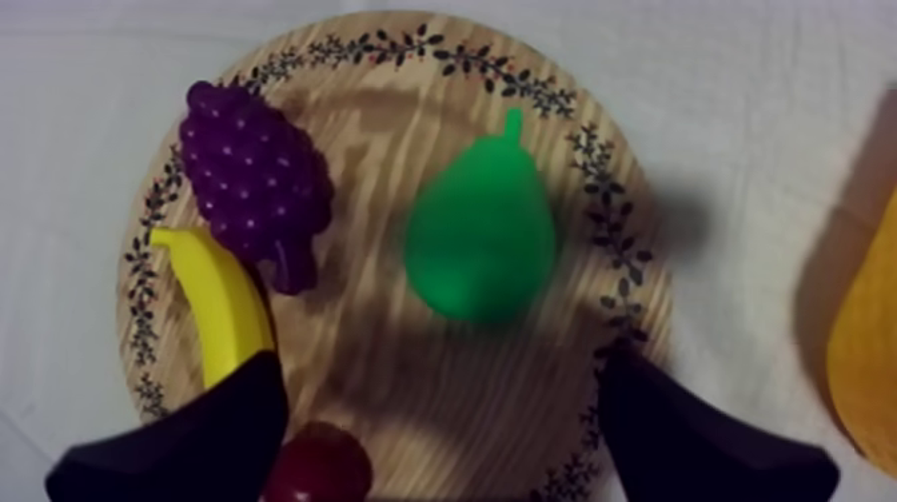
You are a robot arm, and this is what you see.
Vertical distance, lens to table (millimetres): 245
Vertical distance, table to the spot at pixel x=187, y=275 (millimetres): 32
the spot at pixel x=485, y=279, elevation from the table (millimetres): 57
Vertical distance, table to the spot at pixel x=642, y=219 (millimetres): 16
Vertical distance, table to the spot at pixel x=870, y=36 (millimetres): 0
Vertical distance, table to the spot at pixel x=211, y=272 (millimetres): 33
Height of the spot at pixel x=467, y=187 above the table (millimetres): 57
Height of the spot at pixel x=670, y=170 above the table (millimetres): 0
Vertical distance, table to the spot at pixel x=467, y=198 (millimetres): 59
